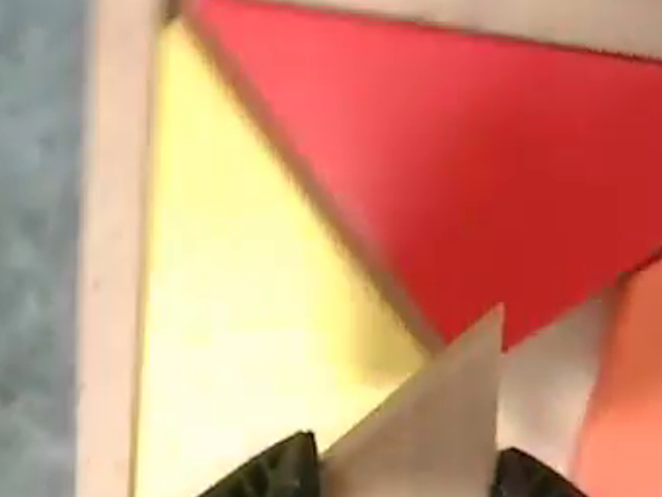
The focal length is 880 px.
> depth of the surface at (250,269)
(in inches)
approximately 5.6 inches
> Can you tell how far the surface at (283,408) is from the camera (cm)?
approximately 14.5 centimetres
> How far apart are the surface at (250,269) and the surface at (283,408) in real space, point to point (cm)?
approximately 2.4 centimetres
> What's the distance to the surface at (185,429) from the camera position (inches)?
approximately 5.9 inches
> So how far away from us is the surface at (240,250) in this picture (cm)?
approximately 14.1 centimetres
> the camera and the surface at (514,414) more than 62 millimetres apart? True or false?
true
